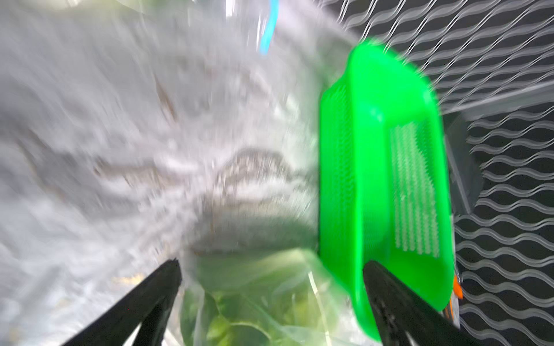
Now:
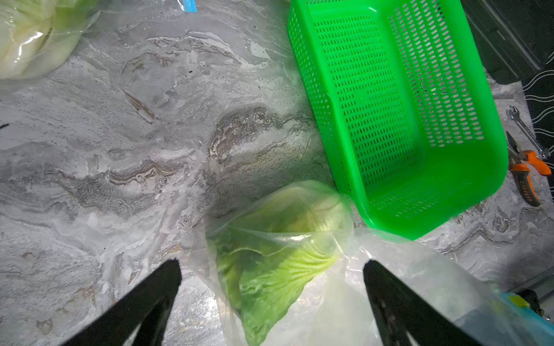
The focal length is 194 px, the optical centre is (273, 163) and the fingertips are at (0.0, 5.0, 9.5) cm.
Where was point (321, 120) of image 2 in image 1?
[328, 192]
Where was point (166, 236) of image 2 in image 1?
[131, 260]
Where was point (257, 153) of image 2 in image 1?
[261, 199]
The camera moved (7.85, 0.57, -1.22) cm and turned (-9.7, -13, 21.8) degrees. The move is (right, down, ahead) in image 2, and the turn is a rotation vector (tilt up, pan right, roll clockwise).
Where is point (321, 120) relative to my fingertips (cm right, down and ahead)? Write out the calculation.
Same point in image 1: (328, 192)
Lens distortion: small
Corrected for the turn = (328, 192) rotated by (9.7, 13, -21.8) degrees = (380, 127)
Disparity in x = 380 - 321 = 59 px
Pixels from centre = 380 - 273 = 107 px
Depth = (focal length * move right - pixels from centre * move ahead) / disparity = (194 * 7.85 - 107 * (-1.22)) / 59 = (1522.9 - (-130.54)) / 59 = 1653.44 / 59 = 28.0 cm
Right of the camera ≈ 7.0 cm
Down from the camera ≈ -5.8 cm
Offset = (right, down, depth) - fingertips = (7.0, -5.8, 28.0) - (0.0, 5.0, 9.5) = (7.0, -10.8, 18.5) cm
If I closed now, would that point be between the fingertips? no
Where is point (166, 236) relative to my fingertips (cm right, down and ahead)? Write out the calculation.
Same point in image 1: (131, 260)
Lens distortion: small
Corrected for the turn = (131, 260) rotated by (9.7, 13, -21.8) degrees = (228, 245)
Disparity in x = 228 - 166 = 62 px
Pixels from centre = 228 - 273 = -45 px
Depth = (focal length * move right - pixels from centre * move ahead) / disparity = (194 * 7.85 - (-45) * (-1.22)) / 62 = (1522.9 - 54.9) / 62 = 1468 / 62 = 23.7 cm
Right of the camera ≈ -13.1 cm
Down from the camera ≈ 8.4 cm
Offset = (right, down, depth) - fingertips = (-13.1, 8.4, 23.7) - (0.0, 5.0, 9.5) = (-13.1, 3.4, 14.2) cm
If I closed now, would that point be between the fingertips? no
